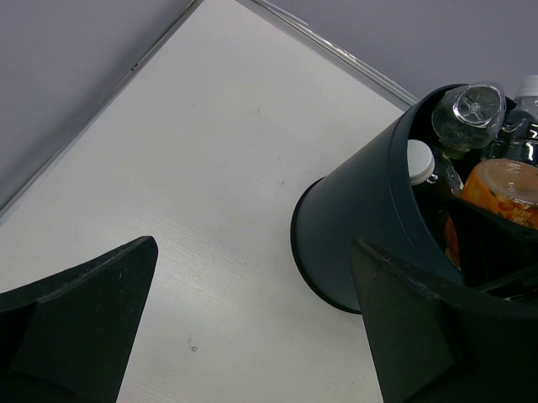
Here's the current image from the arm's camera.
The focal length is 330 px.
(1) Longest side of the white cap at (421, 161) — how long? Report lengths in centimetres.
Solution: 3.7 centimetres
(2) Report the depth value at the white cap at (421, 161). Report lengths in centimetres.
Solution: 28.6 centimetres
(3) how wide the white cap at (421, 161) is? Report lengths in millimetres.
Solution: 22 millimetres
